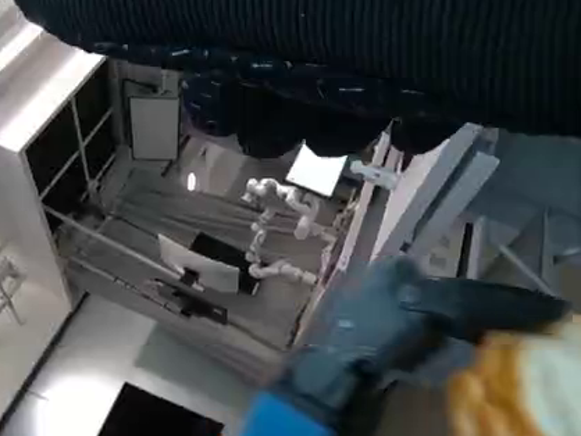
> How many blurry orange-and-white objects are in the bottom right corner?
One
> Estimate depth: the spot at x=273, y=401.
Approximately 16.9 cm
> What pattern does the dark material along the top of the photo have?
Ribbed, with parallel lines
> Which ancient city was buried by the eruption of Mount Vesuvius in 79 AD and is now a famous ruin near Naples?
Pompeii
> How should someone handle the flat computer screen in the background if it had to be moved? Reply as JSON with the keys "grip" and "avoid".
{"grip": "hold it by the frame or stand with both hands", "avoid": "pressing on the screen or pulling on its cables"}
